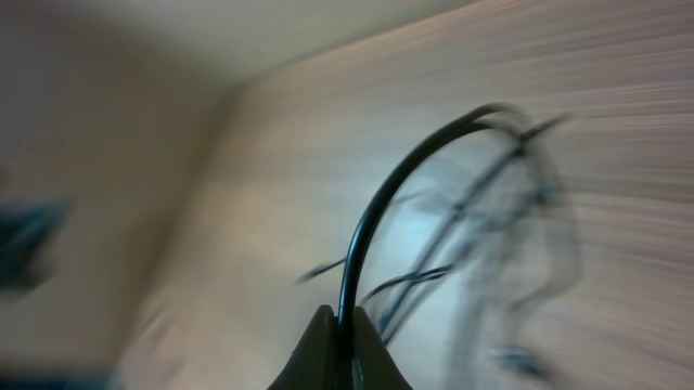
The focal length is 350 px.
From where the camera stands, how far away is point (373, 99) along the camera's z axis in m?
0.491

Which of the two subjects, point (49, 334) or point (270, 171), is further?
point (49, 334)

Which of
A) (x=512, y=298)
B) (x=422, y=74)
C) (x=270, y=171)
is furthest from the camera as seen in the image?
(x=270, y=171)

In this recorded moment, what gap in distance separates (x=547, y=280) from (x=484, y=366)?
84 millimetres

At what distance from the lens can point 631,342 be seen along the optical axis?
0.222 metres

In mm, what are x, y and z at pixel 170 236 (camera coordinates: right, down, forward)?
(-424, 105, 861)

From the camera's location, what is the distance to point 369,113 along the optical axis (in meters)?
0.486

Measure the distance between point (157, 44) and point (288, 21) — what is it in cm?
42.7

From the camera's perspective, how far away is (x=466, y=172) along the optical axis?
1.139 ft

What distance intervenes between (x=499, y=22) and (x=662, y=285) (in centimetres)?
29.6

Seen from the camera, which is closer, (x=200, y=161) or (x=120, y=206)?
(x=120, y=206)

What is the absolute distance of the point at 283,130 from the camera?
0.641 metres

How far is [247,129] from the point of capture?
75.7 centimetres

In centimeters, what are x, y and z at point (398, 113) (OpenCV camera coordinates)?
(7.0, -10.3, 44.5)

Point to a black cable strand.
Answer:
(387,189)

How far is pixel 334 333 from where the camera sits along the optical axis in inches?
3.16

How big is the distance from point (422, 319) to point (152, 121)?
0.802 metres

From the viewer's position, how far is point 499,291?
0.288 m
